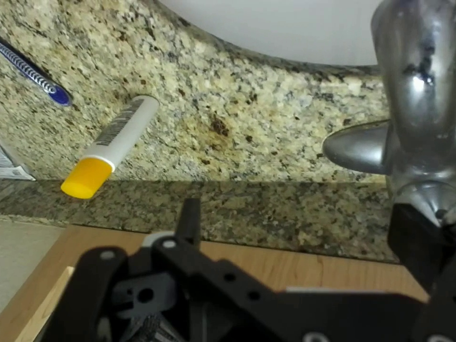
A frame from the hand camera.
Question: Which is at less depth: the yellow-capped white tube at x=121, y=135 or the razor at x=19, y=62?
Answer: the yellow-capped white tube

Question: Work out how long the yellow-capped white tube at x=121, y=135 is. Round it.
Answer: 12 centimetres

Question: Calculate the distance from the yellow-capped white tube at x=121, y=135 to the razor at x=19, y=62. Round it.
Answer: 16 centimetres

